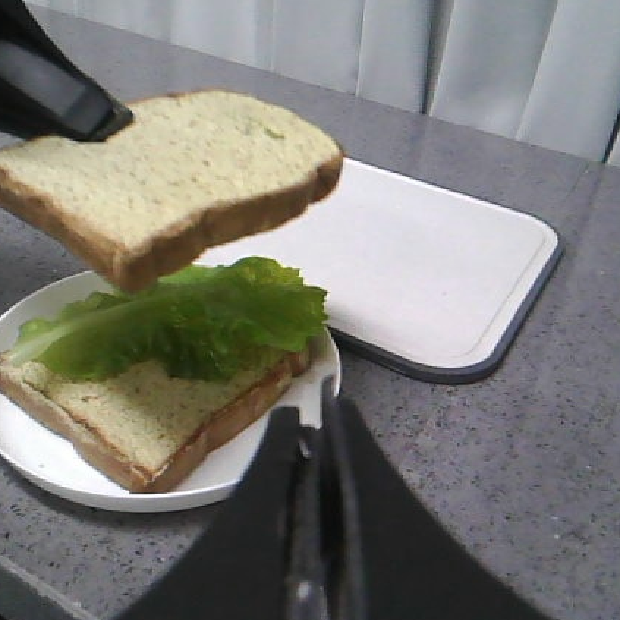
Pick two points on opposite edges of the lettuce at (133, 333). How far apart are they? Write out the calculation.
Physical span ≈ 15.8 cm
Opposite edges: (10, 352), (323, 305)
Span in the image = √((323 - 10)² + (352 - 305)²) = 317 px
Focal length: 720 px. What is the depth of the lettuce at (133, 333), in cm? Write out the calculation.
Distance from the camera = focal length × physical span / span in the image = 720 × 15.8 / 317 = 35.9 cm
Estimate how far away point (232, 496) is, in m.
0.086
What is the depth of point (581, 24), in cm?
68.0
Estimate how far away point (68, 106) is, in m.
0.323
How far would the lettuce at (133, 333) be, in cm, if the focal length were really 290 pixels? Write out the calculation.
Distance from the camera = focal length × physical span / span in the image = 290 × 15.8 / 317 = 14.5 cm
